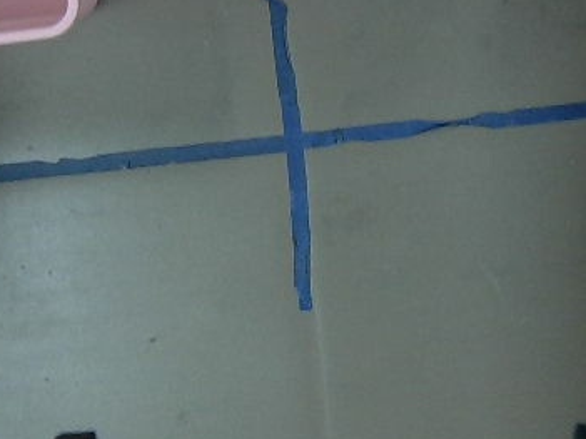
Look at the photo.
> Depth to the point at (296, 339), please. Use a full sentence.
The distance between the lens and the point at (296, 339) is 18.5 in.
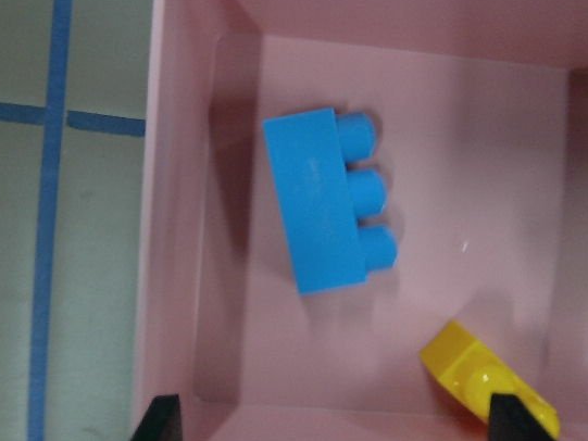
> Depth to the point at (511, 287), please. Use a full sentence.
The distance between the lens and the point at (511, 287) is 12.3 in.
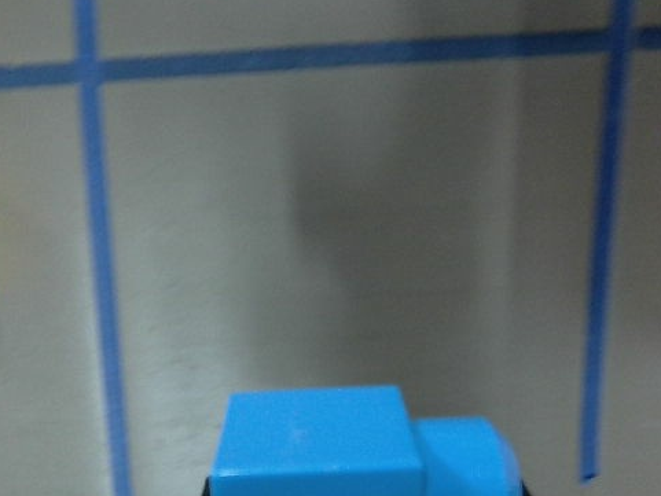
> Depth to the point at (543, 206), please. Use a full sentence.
The distance between the lens and the point at (543, 206) is 11.8 in.
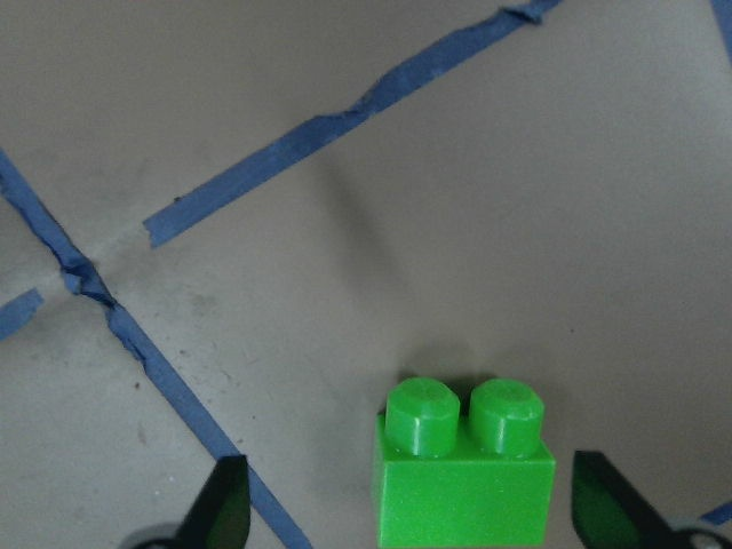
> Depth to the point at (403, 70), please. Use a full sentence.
The distance between the lens and the point at (403, 70) is 7.0 in.
